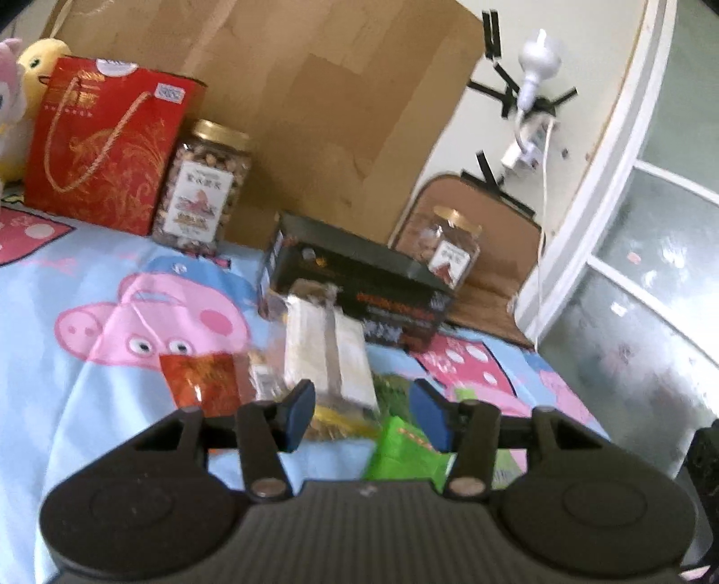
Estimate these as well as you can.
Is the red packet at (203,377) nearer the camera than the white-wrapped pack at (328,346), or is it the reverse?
the red packet
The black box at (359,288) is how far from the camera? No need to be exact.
328 millimetres
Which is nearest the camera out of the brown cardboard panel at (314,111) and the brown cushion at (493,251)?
the brown cardboard panel
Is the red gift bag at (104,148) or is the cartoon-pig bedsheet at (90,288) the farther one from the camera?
the red gift bag
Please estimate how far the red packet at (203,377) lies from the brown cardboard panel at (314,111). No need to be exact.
432 millimetres
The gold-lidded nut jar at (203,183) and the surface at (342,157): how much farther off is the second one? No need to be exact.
176 millimetres
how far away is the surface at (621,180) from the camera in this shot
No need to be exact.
581 millimetres
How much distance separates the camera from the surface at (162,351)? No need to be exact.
207 millimetres
